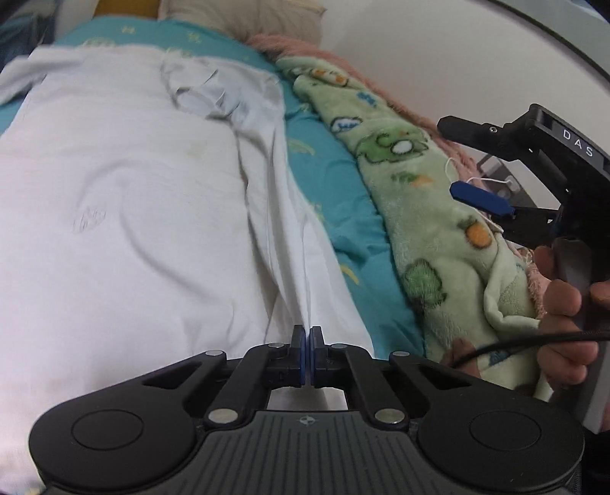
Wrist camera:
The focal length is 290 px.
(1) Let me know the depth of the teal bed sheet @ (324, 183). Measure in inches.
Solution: 18.0 in
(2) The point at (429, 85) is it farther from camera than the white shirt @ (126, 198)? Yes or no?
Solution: yes
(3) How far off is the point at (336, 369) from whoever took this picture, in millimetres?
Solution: 98 mm
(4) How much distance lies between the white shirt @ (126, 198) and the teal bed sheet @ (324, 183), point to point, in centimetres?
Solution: 33.2 cm
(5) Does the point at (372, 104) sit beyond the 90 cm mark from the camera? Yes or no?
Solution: no
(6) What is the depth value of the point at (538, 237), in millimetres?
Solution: 165 mm
